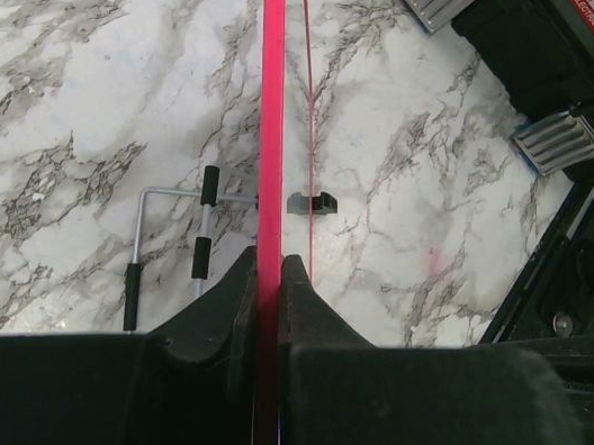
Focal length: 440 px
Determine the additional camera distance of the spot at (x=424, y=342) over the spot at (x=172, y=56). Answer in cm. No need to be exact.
Approximately 6 centimeters
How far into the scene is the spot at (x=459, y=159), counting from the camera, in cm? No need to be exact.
Approximately 50 centimeters
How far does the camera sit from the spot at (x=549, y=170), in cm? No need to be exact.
Approximately 53 centimeters
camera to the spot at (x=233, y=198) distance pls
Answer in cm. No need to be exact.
Approximately 39 centimeters
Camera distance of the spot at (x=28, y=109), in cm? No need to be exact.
Approximately 34 centimeters
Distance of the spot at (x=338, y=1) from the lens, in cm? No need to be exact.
Approximately 46 centimeters
